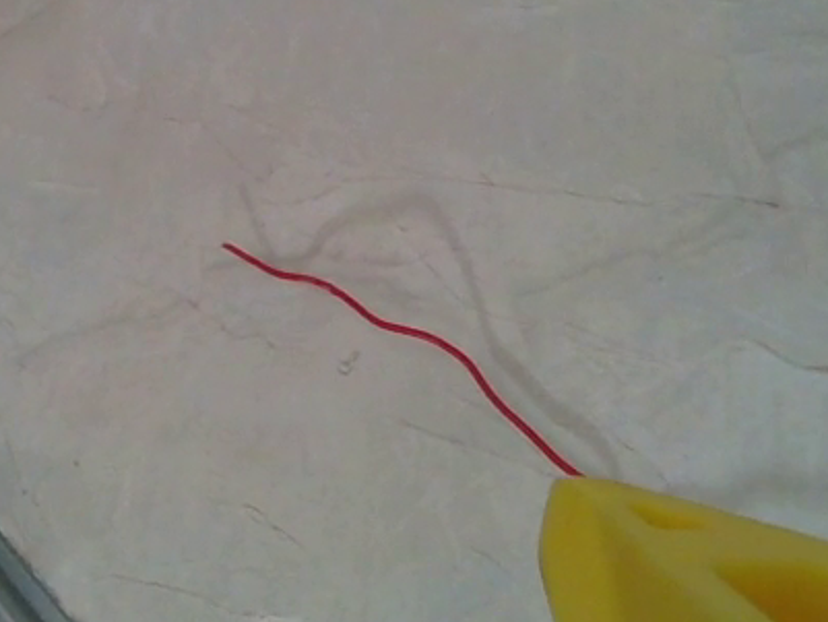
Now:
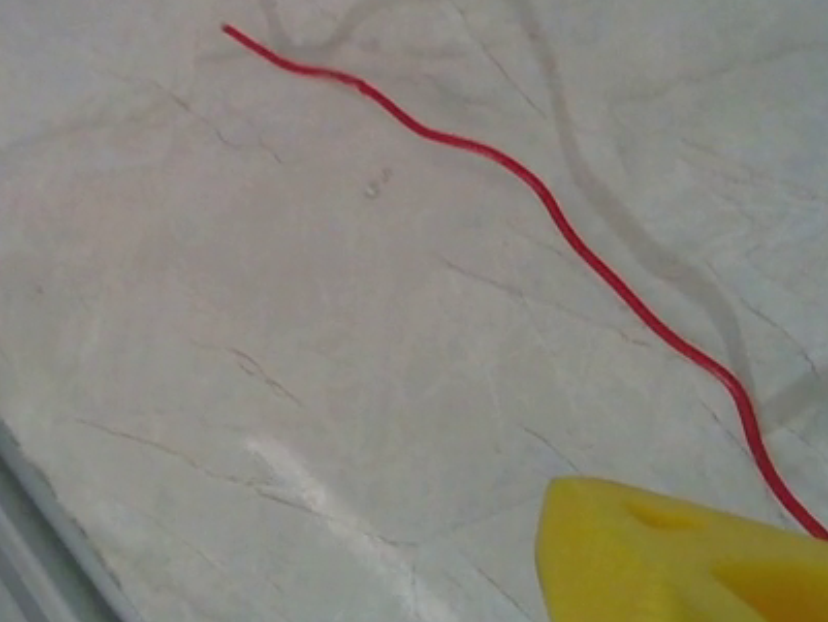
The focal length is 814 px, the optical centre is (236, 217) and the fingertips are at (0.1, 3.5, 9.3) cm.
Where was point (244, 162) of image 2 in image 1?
[245, 349]
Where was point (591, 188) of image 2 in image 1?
[505, 361]
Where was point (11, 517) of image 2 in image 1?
out of view
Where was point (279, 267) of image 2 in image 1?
[277, 433]
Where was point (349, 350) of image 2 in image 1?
[336, 497]
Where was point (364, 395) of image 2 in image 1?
[350, 533]
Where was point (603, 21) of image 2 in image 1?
[503, 236]
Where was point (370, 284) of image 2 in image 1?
[349, 442]
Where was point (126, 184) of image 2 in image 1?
[149, 370]
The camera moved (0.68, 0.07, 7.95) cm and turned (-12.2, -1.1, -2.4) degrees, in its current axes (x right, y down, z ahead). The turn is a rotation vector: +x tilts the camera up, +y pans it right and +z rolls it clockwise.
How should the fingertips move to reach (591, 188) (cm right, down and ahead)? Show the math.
Same point in image 1: (505, 361)
Lens distortion: small
With the camera's turn undone = (505, 361) rotated by (12.2, 1.1, 2.4) degrees = (515, 198)
Shift in x = 515 - 591 = -76 px
Pixels from centre = 515 - 236 = 279 px
Depth = (focal length * move right - pixels from centre * move ahead) / shift = (814 * 0.68 - 279 * 7.95) / (-76) = (553.52 - 2218.05) / (-76) = -1664.53 / (-76) = 21.9 cm
Right of the camera = (x - centre x) * depth / focal length = (591 - 236) * 21.9 / 814 = 9.6 cm
Down from the camera = (y - centre y) * depth / focal length = (188 - 217) * 21.9 / 814 = -0.8 cm
From the fingertips = (right, down, depth) - fingertips = (9.6, -0.8, 21.9) - (0.1, 3.5, 9.3) = (9.5, -4.3, 12.6) cm
Would closing now pinch that exact spot? no
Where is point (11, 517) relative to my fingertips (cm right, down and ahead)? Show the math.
Same point in image 1: out of view, so can't triangulate
Estimated depth ≈ 31.5 cm
Right of the camera = (x - centre x) * depth / focal length = (11 - 236) * 31.5 / 814 = -8.7 cm
Down from the camera = (y - centre y) * depth / focal length = (517 - 217) * 31.5 / 814 = 11.6 cm
From the fingertips = (right, down, depth) - fingertips = (-8.7, 11.6, 31.5) - (0.1, 3.5, 9.3) = (-8.8, 8.1, 22.2) cm
Would closing now pinch that exact spot? no
